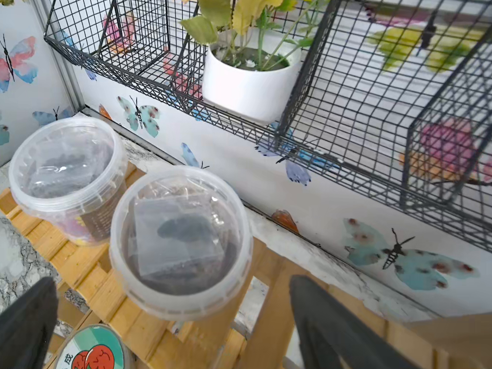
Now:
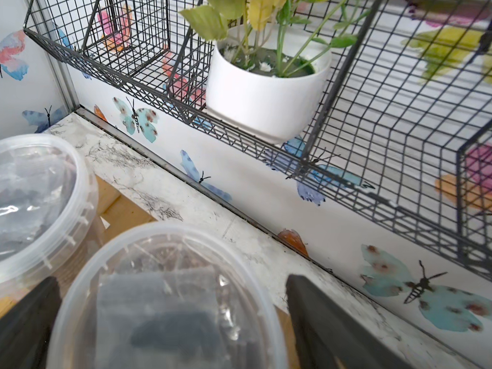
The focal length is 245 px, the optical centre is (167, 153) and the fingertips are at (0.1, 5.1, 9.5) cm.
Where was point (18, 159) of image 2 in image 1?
[67, 135]
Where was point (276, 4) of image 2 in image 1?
[254, 14]
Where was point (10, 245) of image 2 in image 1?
[73, 187]
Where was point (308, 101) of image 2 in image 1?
[284, 89]
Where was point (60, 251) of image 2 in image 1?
[107, 190]
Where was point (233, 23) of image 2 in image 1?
[222, 28]
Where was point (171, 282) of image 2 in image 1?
[181, 201]
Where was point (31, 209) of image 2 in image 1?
[84, 166]
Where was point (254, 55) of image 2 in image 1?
[240, 54]
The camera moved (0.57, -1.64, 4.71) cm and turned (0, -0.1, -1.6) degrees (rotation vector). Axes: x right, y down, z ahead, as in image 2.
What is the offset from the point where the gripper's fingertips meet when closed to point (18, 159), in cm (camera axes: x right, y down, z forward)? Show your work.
Same point in image 1: (67, 135)
Lens distortion: small
Without the rotation = (67, 135) rotated by (0, 0.1, 1.6) degrees = (68, 132)
Shift in x = 68 - 18 = 50 px
Pixels from centre = 68 - 167 = -99 px
Depth = (focal length × move right - pixels from centre × move ahead) / shift = (245 × 0.57 - (-99) × 4.71) / 50 = (139.65 - (-466.29)) / 50 = 605.94 / 50 = 12.1 cm
Right of the camera = (x - centre x) × depth / focal length = (18 - 167) × 12.1 / 245 = -7.4 cm
Down from the camera = (y - centre y) × depth / focal length = (159 - 153) × 12.1 / 245 = 0.3 cm
From the fingertips = (right, down, depth) - fingertips = (-7.4, 0.3, 12.1) - (0.1, 5.1, 9.5) = (-7.5, -4.8, 2.6) cm
Between the fingers? no
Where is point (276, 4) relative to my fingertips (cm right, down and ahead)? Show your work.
Same point in image 1: (254, 14)
Lens distortion: small
Without the rotation = (254, 14) rotated by (0, 0.1, 1.6) degrees = (258, 16)
Shift in x = 258 - 276 = -18 px
Pixels from centre = 258 - 167 = 91 px
Depth = (focal length × move right - pixels from centre × move ahead) / shift = (245 × 0.57 - 91 × 4.71) / (-18) = (139.65 - 428.61) / (-18) = -288.96 / (-18) = 16.1 cm
Right of the camera ≈ 7.1 cm
Down from the camera ≈ -9.1 cm
From the fingertips = (right, down, depth) - fingertips = (7.1, -9.1, 16.1) - (0.1, 5.1, 9.5) = (7.0, -14.2, 6.6) cm
Between the fingers? no
